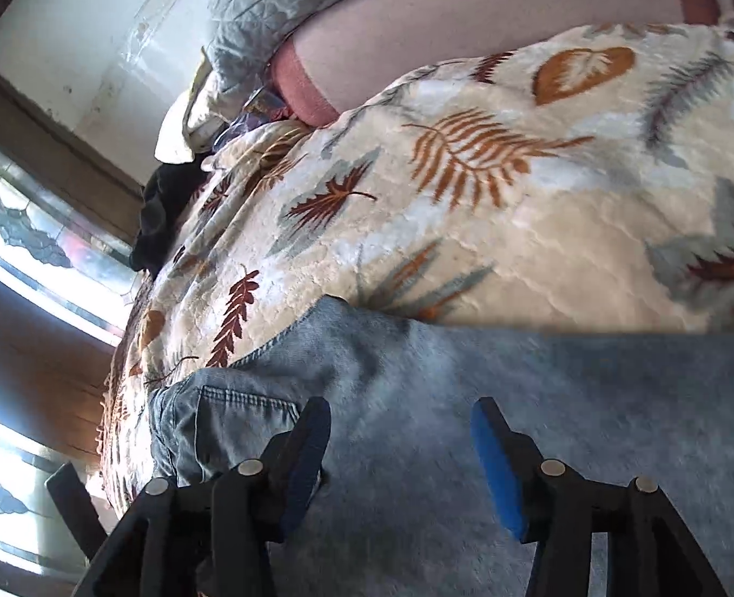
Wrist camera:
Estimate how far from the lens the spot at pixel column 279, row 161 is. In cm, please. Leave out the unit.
52.9
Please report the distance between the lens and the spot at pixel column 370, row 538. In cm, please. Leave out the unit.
14.4
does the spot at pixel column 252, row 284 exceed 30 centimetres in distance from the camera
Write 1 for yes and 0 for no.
1
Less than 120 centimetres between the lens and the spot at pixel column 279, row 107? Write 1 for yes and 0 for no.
1
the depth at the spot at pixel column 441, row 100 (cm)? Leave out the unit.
32.9
